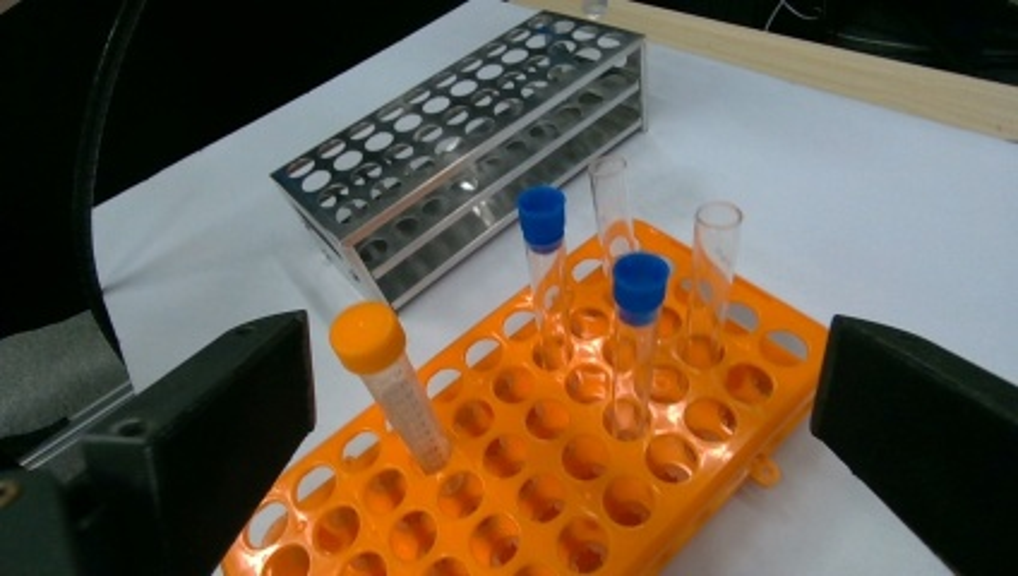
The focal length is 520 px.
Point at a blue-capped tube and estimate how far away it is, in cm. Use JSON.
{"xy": [642, 270], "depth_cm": 15.1}
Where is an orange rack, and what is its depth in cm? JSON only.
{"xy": [553, 498], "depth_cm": 19.7}
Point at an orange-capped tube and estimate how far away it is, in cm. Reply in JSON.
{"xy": [366, 334], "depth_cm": 15.2}
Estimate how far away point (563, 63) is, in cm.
34.5
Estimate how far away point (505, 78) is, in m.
0.349
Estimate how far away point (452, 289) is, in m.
0.337
